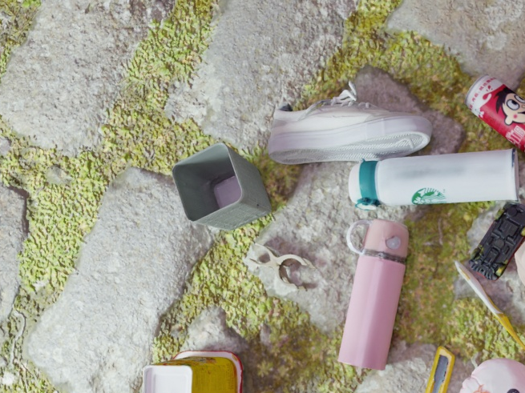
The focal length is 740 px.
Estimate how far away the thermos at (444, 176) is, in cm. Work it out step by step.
Edges: (348, 184), (518, 174)
True size across the line of sight ≈ 22.6 cm
Apparent size = sqrt((518 - 348)^2 + (184 - 174)^2) = 170 px
Distance from the camera = focal length * true size / apparent size = 740 * 22.6 / 170 = 98.4 cm
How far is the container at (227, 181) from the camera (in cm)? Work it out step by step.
Edges: (203, 149), (238, 227)
True size across the line of sight ≈ 12.1 cm
Apparent size = sqrt((238 - 203)^2 + (227 - 149)^2) = 85 px
Distance from the camera = focal length * true size / apparent size = 740 * 12.1 / 85 = 105.3 cm
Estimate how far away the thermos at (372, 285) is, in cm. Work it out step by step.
Edges: (378, 219), (369, 368)
True size across the line of sight ≈ 20.1 cm
Apparent size = sqrt((378 - 369)^2 + (368 - 219)^2) = 149 px
Distance from the camera = focal length * true size / apparent size = 740 * 20.1 / 149 = 99.8 cm
